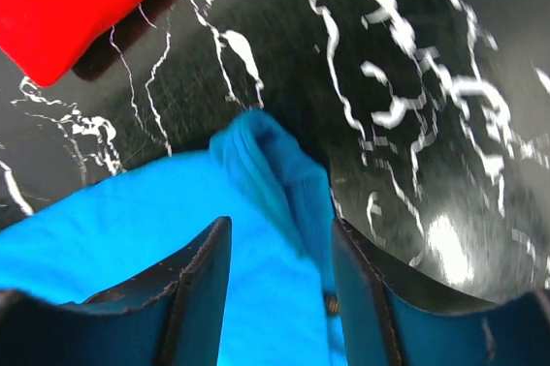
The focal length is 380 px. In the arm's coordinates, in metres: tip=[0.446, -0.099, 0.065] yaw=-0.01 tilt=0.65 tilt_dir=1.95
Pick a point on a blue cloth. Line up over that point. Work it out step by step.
Blue cloth: at (281, 356)
Where the gripper would land: (306, 191)
Offset right in the image ≈ -0.015 m
Offset up in the image ≈ -0.109 m
Image right, in the arm's axes = (cos(yaw), sin(yaw)) = (cos(-0.01), sin(-0.01)) = (1.000, -0.010)
Image up, in the arm's axes = (-sin(yaw), cos(yaw)) = (0.010, 1.000)
Move = offset right × image right + offset up × image up = -0.015 × (1.000, -0.010) + (-0.109) × (0.010, 1.000) = (-0.016, -0.109) m
New position = tip + move = (0.446, -0.099) + (-0.016, -0.109) = (0.430, -0.208) m
Distance to move = √((-0.016)² + (-0.109)²) = 0.110 m
Lined up before moving (within 0.02 m)? 0.110 ≥ 0.02, so no
